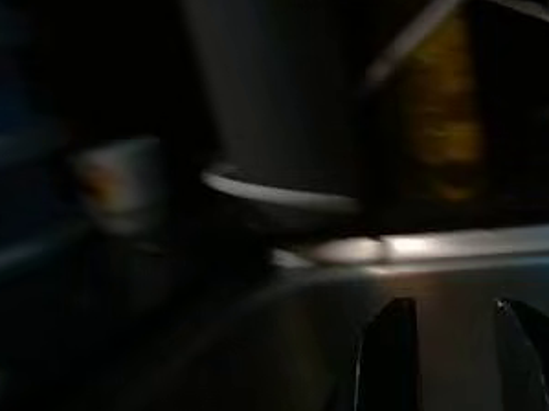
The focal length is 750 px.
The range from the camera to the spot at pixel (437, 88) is 0.576 m.
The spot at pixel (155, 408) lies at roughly 0.451 m from the camera.
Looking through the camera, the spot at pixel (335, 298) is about 0.562 m away.
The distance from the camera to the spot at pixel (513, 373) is 0.090 m.
